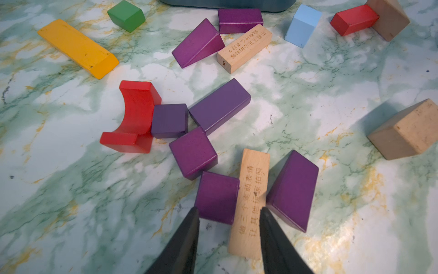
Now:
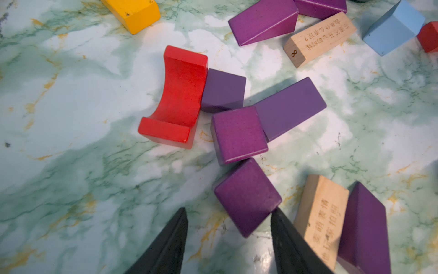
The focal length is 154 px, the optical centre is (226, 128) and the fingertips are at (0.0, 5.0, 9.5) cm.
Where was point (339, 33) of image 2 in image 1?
[257, 40]
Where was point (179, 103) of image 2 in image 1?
[136, 120]
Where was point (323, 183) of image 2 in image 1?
[247, 153]
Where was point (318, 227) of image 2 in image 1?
[246, 188]
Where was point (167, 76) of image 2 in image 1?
[125, 102]
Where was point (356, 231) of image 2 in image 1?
[281, 183]
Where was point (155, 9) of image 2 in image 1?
[112, 58]
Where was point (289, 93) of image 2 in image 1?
[219, 93]
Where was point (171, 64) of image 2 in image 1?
[126, 93]
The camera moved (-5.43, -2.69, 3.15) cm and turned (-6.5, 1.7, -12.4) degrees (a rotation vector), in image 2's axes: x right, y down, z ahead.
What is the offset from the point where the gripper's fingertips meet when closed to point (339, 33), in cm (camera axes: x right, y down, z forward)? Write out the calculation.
Same point in image 1: (257, 40)
Lens distortion: small
With the camera's turn undone = (257, 40) rotated by (6.5, -1.7, 12.4) degrees = (276, 25)
Shift in x = 276 - 339 = -63 px
Pixels from centre = 276 - 226 = 50 px
Depth = (focal length · move right - pixels from centre · move ahead) / shift = (154 · (-5.43) - 50 · 3.15) / (-63) = (-836.22 - 157.5) / (-63) = -993.72 / (-63) = 15.8 cm
Right of the camera ≈ 11.6 cm
Down from the camera ≈ -9.1 cm
From the fingertips = (right, down, depth) - fingertips = (11.6, -9.1, 15.8) - (0.0, 5.0, 9.5) = (11.6, -14.1, 6.3) cm
Is that point where the fingertips would close? no
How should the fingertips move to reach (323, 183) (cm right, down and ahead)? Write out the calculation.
Same point in image 1: (247, 153)
Lens distortion: small
With the camera's turn undone = (247, 153) rotated by (6.5, -1.7, 12.4) degrees = (238, 139)
Shift in x = 238 - 323 = -85 px
Pixels from centre = 238 - 226 = 12 px
Depth = (focal length · move right - pixels from centre · move ahead) / shift = (154 · (-5.43) - 12 · 3.15) / (-85) = (-836.22 - 37.8) / (-85) = -874.02 / (-85) = 10.3 cm
Right of the camera ≈ 6.5 cm
Down from the camera ≈ 3.5 cm
From the fingertips = (right, down, depth) - fingertips = (6.5, 3.5, 10.3) - (0.0, 5.0, 9.5) = (6.5, -1.5, 0.8) cm
Is that point where the fingertips would close? no
